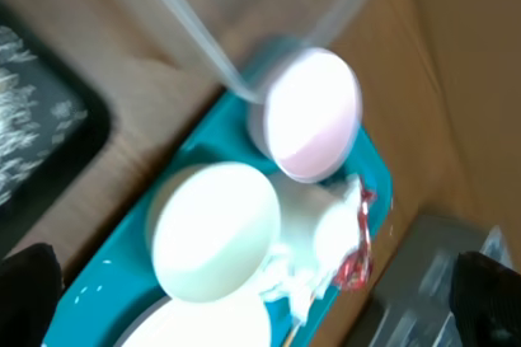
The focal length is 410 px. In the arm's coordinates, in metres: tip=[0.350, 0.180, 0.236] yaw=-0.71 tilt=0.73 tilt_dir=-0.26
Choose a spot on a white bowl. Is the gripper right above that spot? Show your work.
White bowl: at (214, 212)
Going straight down, the gripper lands at: (34, 124)
Offset right in the picture ≈ 0.143 m
Offset up in the picture ≈ -0.096 m
Picture right, in the arm's axes = (cos(yaw), sin(yaw)) = (cos(-0.71), sin(-0.71)) = (0.758, -0.652)
Picture up, in the arm's axes = (-sin(yaw), cos(yaw)) = (0.652, 0.758)
Move = offset right × picture right + offset up × picture up = 0.143 × (0.758, -0.652) + (-0.096) × (0.652, 0.758) = (0.046, -0.166) m
New position = tip + move = (0.350, 0.180) + (0.046, -0.166) = (0.396, 0.014) m
Distance to move = √(0.046² + (-0.166)²) = 0.172 m
Lined up (within 0.02 m)? 0.172 ≥ 0.02, so no
